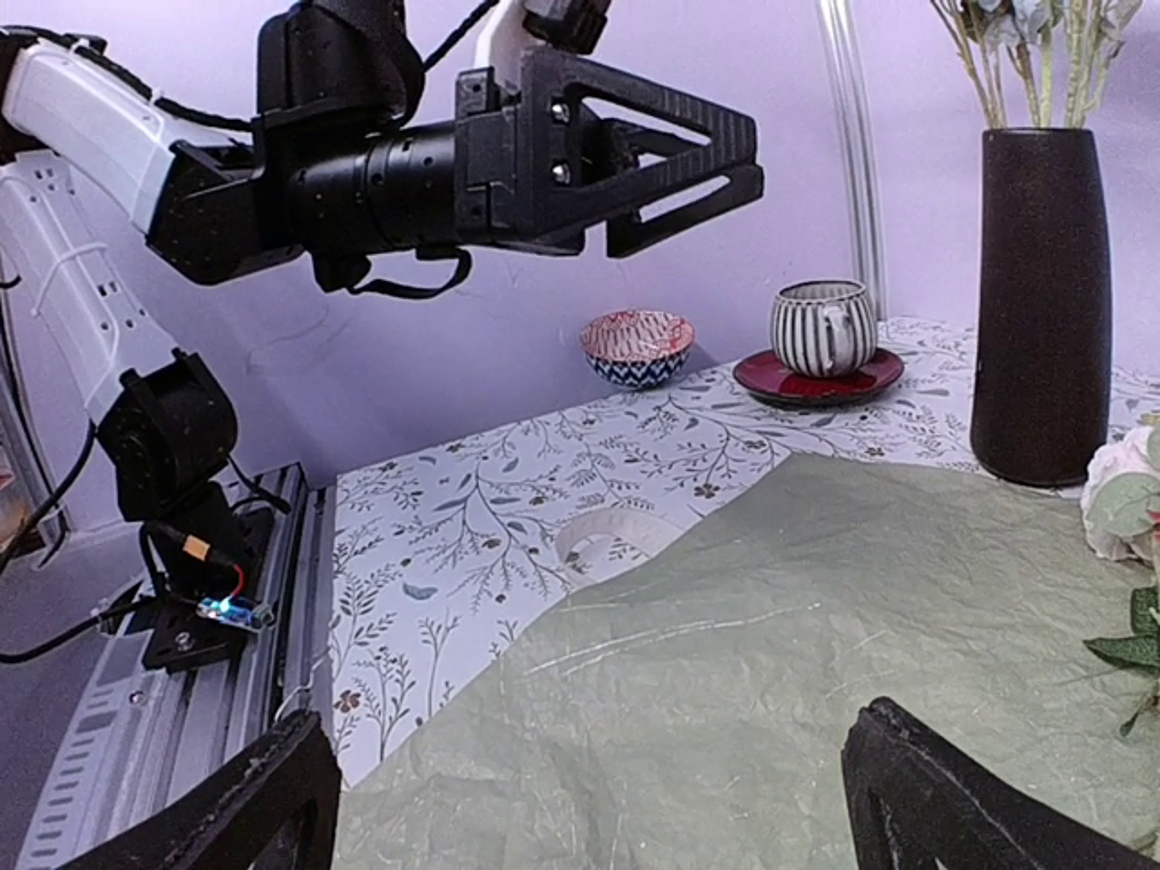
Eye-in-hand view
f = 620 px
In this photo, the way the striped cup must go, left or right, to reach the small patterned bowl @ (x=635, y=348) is left.
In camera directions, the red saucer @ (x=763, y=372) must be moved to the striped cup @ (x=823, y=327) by 1.4 inches to the right, 1.3 inches up and 2.7 inches back.
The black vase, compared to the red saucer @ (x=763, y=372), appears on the right side in the image.
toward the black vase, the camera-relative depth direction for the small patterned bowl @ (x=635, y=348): closer
